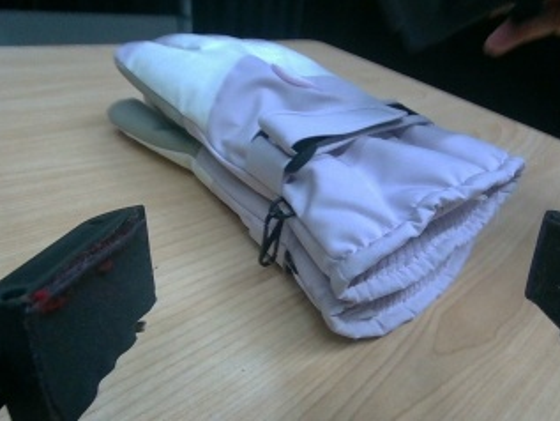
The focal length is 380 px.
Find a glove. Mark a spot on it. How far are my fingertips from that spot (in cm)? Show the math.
Where the fingertips would meet: at (336, 234), depth ≈ 11.4 cm
Glove: at (385, 186), depth ≈ 15.6 cm
Ahead = object depth − fingertip depth = 15.6 − 11.4 = 4.2 cm
Right of the fingertips ≈ 2.4 cm
Down from the fingertips ≈ -1.7 cm
Total distance = √(ahead² + right² + down²) = √(4.2² + 2.4² + (-1.7)²) = 5.1 cm
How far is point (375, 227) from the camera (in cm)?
14.2
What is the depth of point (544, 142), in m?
0.41
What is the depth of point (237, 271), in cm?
18.4
